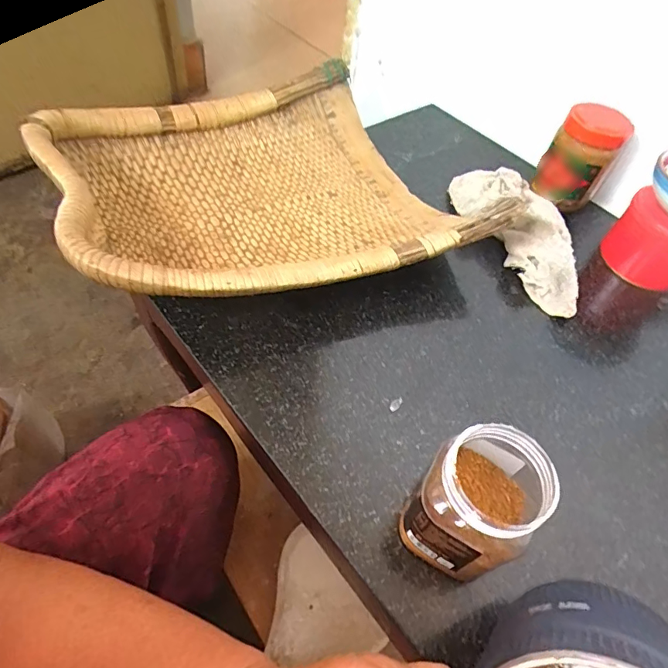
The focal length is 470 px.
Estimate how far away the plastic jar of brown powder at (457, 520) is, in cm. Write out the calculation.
Edge pixels: (527, 434), (437, 569)
Physical span ≈ 10.7 cm
Span in pixels = √((527 - 437)² + (569 - 434)²) = 162 px
Distance = focal length × physical span / span in pixels = 470 × 10.7 / 162 = 31.0 cm
